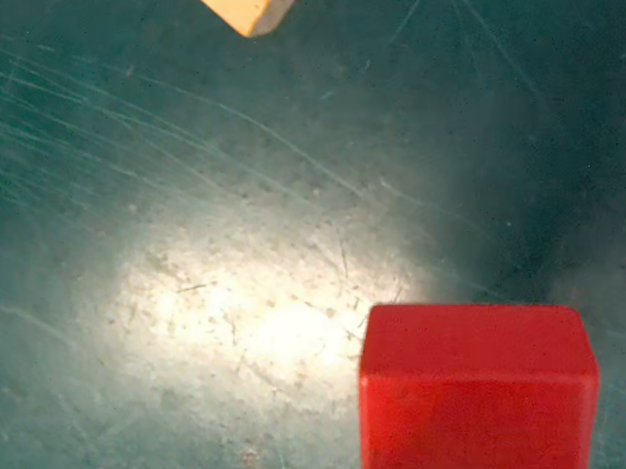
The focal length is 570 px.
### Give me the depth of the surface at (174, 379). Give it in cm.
15 cm.

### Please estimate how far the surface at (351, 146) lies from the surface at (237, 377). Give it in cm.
6 cm.

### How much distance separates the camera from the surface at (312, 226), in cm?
13 cm.

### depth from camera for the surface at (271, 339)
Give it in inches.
6 in.

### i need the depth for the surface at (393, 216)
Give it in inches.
5 in.

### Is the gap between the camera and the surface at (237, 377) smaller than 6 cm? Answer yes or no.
No.

